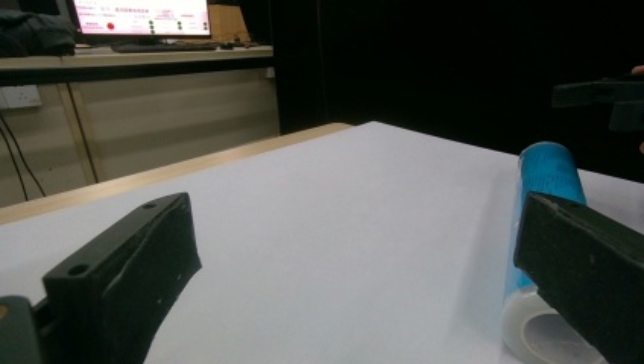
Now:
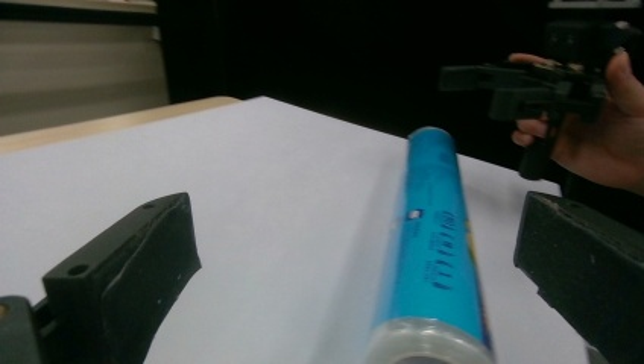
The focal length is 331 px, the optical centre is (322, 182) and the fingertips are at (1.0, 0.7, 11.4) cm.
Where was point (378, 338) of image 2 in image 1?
[512, 302]
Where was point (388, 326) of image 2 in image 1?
[519, 291]
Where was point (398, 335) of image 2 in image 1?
[528, 297]
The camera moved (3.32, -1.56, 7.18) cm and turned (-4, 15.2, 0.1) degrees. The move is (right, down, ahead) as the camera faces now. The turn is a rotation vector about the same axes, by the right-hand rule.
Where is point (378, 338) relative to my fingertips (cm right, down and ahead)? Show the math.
In image 1: (512, 302)
Lens distortion: small
With the camera's turn undone = (512, 302) rotated by (4, -15.2, -0.1) degrees = (406, 265)
Disparity in y = 265 − 338 = -73 px
Pixels from centre = 265 − 182 = 83 px
Depth = (focal length × move down − pixels from centre × move ahead) / disparity = (331 × (-1.56) − 83 × 7.18) / (-73) = (-516.36 − 595.94) / (-73) = -1112.3 / (-73) = 15.2 cm
Right of the camera = (x − centre x) × depth / focal length = (378 − 322) × 15.2 / 331 = 2.6 cm
Down from the camera = (y − centre y) × depth / focal length = (338 − 182) × 15.2 / 331 = 7.2 cm
From the fingertips = (right, down, depth) − fingertips = (2.6, 7.2, 15.2) − (1.0, 0.7, 11.4) = (1.6, 6.5, 3.8) cm
If I closed now, would that point be between the fingertips? no
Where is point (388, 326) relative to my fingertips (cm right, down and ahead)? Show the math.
In image 1: (519, 291)
Lens distortion: small
With the camera's turn undone = (519, 291) rotated by (4, -15.2, -0.1) degrees = (412, 255)
Disparity in y = 255 − 326 = -71 px
Pixels from centre = 255 − 182 = 73 px
Depth = (focal length × move down − pixels from centre × move ahead) / disparity = (331 × (-1.56) − 73 × 7.18) / (-71) = (-516.36 − 524.14) / (-71) = -1040.5 / (-71) = 14.7 cm
Right of the camera = (x − centre x) × depth / focal length = (388 − 322) × 14.7 / 331 = 2.9 cm
Down from the camera = (y − centre y) × depth / focal length = (326 − 182) × 14.7 / 331 = 6.4 cm
From the fingertips = (right, down, depth) − fingertips = (2.9, 6.4, 14.7) − (1.0, 0.7, 11.4) = (1.9, 5.7, 3.3) cm
If I closed now, would that point be between the fingertips? no
